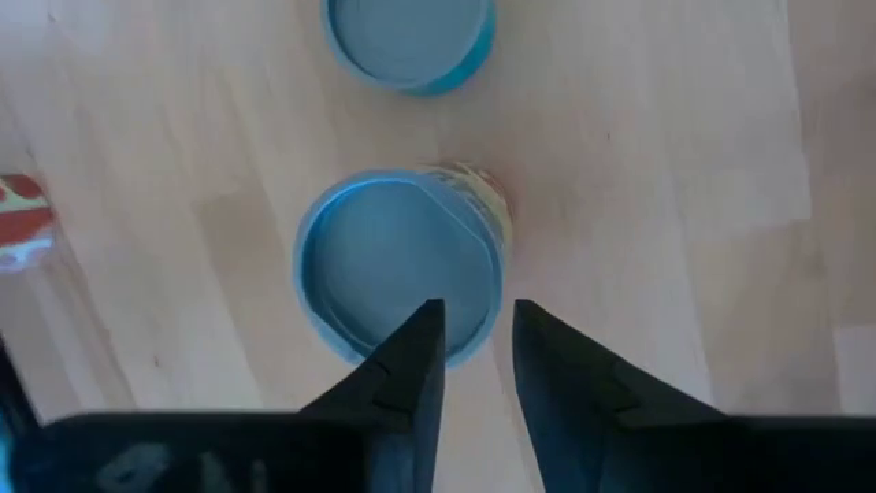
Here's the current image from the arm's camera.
Question: which way sideways does the mid-bench can at (x=400, y=264) need to go in the picture to line up with the gripper?
Answer: right

Question: Moving 5 cm along the pointing direction, do the gripper's fingertips overshoot the mid-bench can at (x=400, y=264)? Write 1 for yes and 0 for no.
Answer: 1

Question: Would the gripper's fingertips be past the neighbour at (x=408, y=37) after a 4 cm push forward? Write 1 for yes and 0 for no.
Answer: 0

Question: Gripper should close in on the neighbour at (x=408, y=37). Down or up in the image?
Answer: up

Question: In this photo, is the gripper on the left or the right side of the neighbour at (x=408, y=37)?
Answer: right

Question: To head to the neighbour at (x=408, y=37), should the mid-bench can at (x=400, y=264) move down or up in the image?
Answer: up

